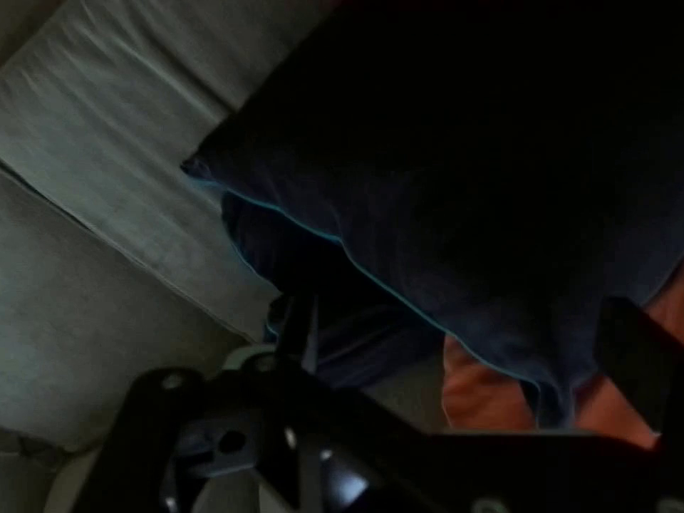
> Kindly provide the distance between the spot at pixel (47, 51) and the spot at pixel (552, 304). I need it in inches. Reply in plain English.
Straight-line distance, the spot at pixel (47, 51) to the spot at pixel (552, 304): 26.5 inches.
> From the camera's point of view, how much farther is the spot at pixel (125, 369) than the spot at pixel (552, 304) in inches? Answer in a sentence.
The distance from the camera to the spot at pixel (125, 369) exceeds that to the spot at pixel (552, 304) by 26.1 inches.
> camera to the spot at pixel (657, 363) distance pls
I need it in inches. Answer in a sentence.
From the viewpoint of this photo, the spot at pixel (657, 363) is 5.0 inches away.
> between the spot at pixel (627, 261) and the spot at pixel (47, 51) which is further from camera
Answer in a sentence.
Looking at the spot at pixel (627, 261) and the spot at pixel (47, 51), the one further back is the spot at pixel (47, 51).
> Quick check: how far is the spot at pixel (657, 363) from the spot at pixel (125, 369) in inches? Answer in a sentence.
The spot at pixel (657, 363) and the spot at pixel (125, 369) sit about 41.2 inches from each other.
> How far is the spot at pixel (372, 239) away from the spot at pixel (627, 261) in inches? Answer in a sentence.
A string stretched from the spot at pixel (372, 239) to the spot at pixel (627, 261) would measure 7.4 inches.
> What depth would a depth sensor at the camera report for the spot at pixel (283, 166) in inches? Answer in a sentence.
From the viewpoint of this photo, the spot at pixel (283, 166) is 18.3 inches away.
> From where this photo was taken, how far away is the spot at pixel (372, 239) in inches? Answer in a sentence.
From where the picture was taken, the spot at pixel (372, 239) is about 16.4 inches away.
